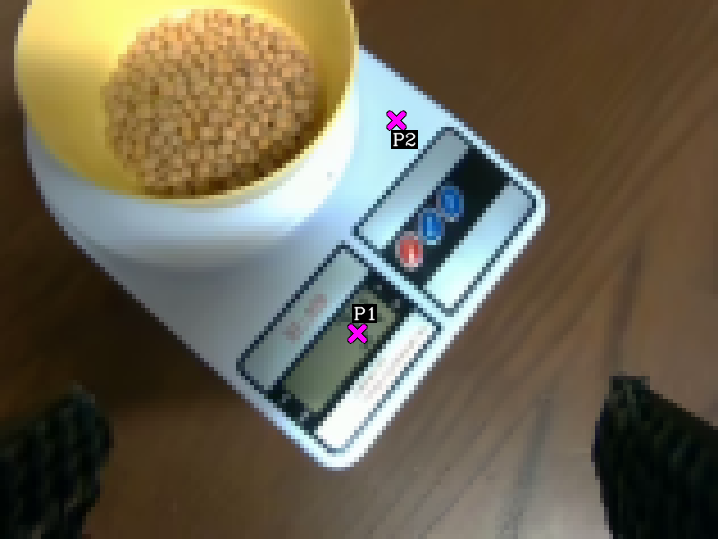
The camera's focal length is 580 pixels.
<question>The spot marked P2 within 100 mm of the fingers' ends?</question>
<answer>no</answer>
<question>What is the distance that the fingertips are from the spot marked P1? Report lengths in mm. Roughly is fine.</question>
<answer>146</answer>
